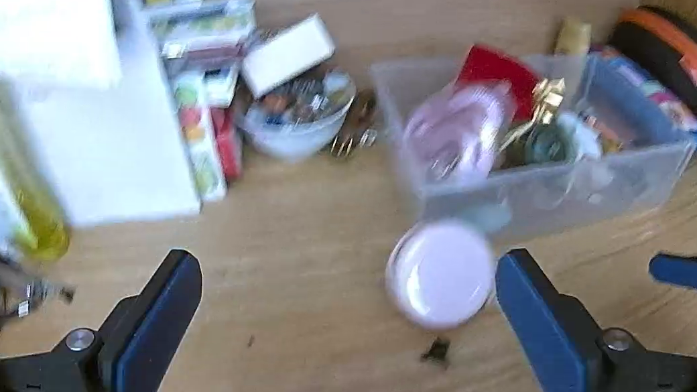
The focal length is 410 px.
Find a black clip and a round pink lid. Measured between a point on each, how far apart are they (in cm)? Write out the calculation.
Black clip: pixel (436, 351), depth ≈ 21.7 cm
Round pink lid: pixel (440, 273), depth ≈ 21.3 cm
Gap across the image ≈ 5.2 cm
Depth gap = 21.7 - 21.3 = 0.4 cm
Straight-line distance = sqrt(gap across the image^2 + depth gap^2) = sqrt(5.2^2 + 0.4^2) = 5.2 cm
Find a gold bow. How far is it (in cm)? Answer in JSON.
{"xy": [547, 102], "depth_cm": 29.1}
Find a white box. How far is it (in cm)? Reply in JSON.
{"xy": [289, 56], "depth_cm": 31.6}
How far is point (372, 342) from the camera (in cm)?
22.7
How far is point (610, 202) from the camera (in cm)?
28.3
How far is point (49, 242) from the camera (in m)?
0.26
